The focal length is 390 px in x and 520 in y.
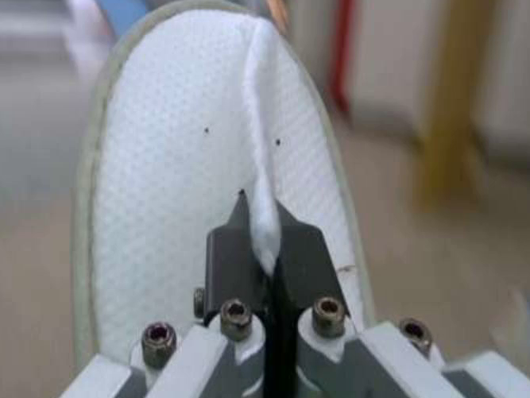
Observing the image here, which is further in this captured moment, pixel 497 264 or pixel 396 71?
pixel 396 71

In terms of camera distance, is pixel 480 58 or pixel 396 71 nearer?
pixel 480 58

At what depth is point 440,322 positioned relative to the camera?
69.3 cm

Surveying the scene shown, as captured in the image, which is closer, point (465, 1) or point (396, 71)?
point (465, 1)

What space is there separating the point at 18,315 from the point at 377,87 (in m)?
1.50

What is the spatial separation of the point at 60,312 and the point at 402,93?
4.705 feet

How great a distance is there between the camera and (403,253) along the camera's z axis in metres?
0.91

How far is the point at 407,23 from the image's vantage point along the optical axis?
1573 millimetres

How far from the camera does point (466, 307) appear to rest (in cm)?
74.0

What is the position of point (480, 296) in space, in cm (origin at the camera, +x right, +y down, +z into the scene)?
(41.0, 14.1, 77.8)

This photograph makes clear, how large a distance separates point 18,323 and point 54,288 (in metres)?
0.08

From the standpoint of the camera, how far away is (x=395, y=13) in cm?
160.0

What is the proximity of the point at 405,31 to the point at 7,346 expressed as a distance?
1.55m

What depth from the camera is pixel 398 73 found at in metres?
1.61

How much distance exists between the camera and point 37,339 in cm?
48.2

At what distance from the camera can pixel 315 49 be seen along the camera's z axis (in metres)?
2.09

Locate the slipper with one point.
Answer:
[189, 172]

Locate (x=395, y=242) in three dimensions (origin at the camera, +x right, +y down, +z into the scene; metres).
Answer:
(0.306, 0.078, 0.954)
